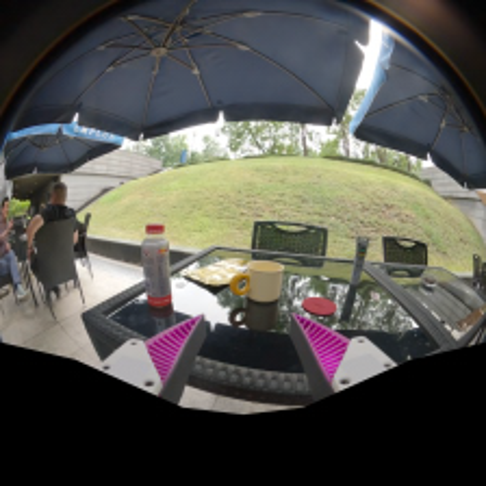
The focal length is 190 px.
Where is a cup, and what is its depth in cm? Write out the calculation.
Pixel: (261, 278)
Edges: (231, 280), (280, 280)
Size in the image = 280 − 231 = 49 px
Physical size ≈ 11.2 cm
Distance = focal length × physical size ÷ size in the image = 190 × 11.2 ÷ 49 = 43.4 cm
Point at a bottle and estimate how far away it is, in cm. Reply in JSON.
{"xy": [155, 261], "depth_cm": 34.5}
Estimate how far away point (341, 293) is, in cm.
48.1
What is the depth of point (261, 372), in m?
0.216
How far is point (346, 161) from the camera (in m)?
4.698
